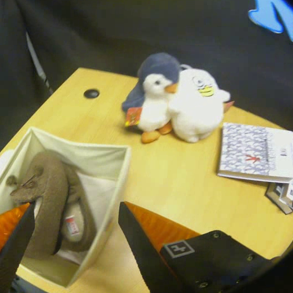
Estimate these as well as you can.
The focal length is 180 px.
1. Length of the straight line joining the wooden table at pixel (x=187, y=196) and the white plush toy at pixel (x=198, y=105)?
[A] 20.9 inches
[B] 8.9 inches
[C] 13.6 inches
B
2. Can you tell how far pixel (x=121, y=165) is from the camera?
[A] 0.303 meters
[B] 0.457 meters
A
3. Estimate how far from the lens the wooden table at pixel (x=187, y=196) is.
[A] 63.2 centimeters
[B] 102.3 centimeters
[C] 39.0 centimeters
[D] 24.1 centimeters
C
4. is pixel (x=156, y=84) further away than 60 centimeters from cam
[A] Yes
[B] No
B
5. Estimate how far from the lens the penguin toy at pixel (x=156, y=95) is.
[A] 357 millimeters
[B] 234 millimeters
A
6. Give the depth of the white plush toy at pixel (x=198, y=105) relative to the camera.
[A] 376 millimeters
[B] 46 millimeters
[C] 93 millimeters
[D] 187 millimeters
A
